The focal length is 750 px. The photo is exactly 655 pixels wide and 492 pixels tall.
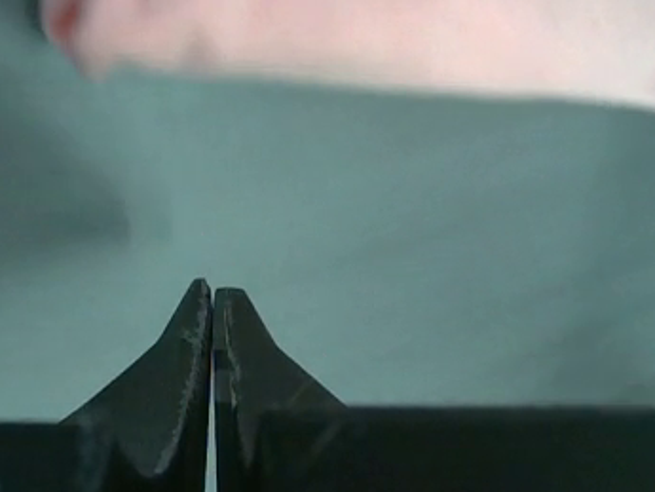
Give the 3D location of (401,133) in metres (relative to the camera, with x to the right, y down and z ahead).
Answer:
(0.019, -0.030, 0.200)

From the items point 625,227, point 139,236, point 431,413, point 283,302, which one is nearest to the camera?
point 431,413

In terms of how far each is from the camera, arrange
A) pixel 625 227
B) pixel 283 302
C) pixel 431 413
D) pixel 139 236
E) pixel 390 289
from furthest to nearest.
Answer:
pixel 625 227
pixel 390 289
pixel 283 302
pixel 139 236
pixel 431 413

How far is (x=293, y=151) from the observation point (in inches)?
7.04

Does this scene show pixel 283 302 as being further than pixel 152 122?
Yes

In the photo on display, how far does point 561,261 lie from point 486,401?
63mm

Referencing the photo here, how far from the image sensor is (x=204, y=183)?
0.17m

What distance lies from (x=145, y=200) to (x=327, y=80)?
47 mm

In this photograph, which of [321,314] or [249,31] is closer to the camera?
[249,31]

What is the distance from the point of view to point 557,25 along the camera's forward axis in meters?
0.20

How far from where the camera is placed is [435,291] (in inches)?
9.71

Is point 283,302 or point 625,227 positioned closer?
point 283,302

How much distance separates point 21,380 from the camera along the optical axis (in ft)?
0.52

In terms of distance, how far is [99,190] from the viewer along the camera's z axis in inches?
5.89

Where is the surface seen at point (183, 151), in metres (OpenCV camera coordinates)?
(-0.031, -0.021, 0.158)

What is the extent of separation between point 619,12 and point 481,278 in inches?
3.66

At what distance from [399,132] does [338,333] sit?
0.206ft

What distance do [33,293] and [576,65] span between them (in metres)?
0.16

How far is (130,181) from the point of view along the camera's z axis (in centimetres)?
15.3

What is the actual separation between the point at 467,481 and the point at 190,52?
0.12 meters

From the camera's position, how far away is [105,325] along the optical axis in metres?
0.17

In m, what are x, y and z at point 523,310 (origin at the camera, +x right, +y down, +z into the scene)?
(0.072, 0.024, 0.290)

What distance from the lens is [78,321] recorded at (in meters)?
0.16
